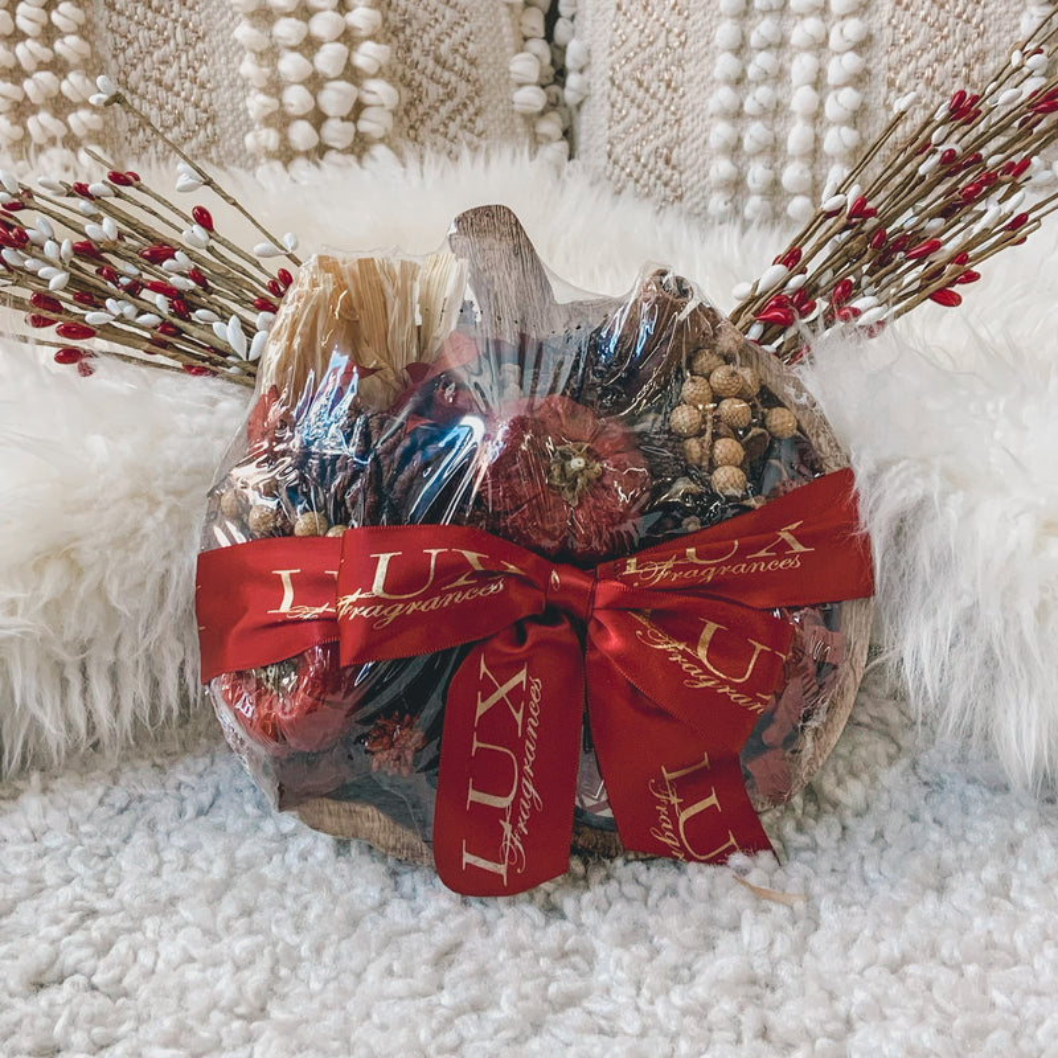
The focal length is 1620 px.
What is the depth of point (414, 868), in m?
0.512
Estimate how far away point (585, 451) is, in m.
0.476
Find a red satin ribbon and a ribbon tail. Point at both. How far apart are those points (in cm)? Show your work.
Red satin ribbon: at (562, 656), depth ~ 48.1 cm
Ribbon tail: at (511, 762), depth ~ 48.2 cm
Offset in the image plane ~ 3.5 cm
Depth offset = 48.2 - 48.1 = 0.1 cm
Straight-line distance = sqrt(offset in the image plane**2 + depth offset**2) = sqrt(3.5**2 + 0.1**2) = 3.5 cm
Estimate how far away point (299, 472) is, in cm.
48.3
